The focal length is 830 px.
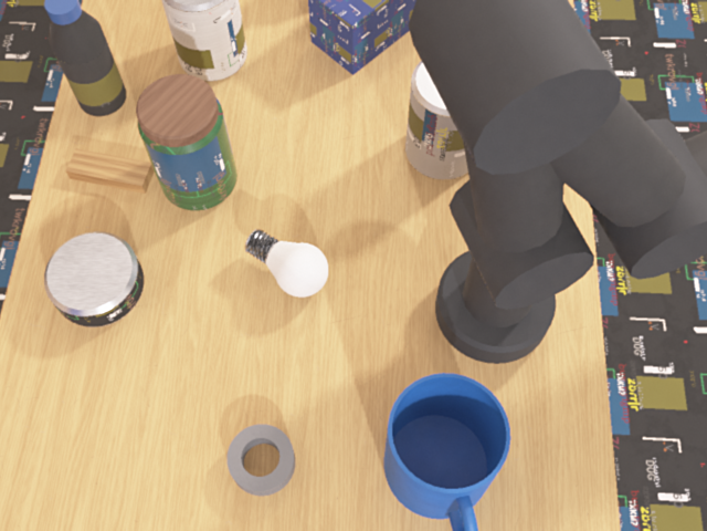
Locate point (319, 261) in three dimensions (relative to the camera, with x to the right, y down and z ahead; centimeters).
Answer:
(-3.0, -0.3, 73.1)

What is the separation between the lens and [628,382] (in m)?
1.48

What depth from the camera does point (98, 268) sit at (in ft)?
2.42

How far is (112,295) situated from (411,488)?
12.31 inches

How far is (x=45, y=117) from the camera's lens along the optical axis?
5.732 feet

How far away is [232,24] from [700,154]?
0.46 m

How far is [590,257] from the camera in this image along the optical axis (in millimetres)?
594

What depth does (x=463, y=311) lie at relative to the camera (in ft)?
2.35

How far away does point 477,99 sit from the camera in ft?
1.29

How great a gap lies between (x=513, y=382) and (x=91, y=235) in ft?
1.32

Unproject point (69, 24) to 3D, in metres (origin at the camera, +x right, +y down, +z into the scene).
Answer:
(-0.262, -0.221, 0.752)

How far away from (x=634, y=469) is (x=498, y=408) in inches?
36.06

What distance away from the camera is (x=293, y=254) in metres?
0.73

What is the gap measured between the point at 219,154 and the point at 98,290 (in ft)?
0.53

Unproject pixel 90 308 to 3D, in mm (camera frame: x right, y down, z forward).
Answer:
(-232, 37, 719)

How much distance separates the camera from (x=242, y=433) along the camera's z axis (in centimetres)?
68.5

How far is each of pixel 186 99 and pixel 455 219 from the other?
26.1 cm

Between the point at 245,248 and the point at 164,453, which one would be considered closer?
the point at 164,453

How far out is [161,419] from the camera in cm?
71.0
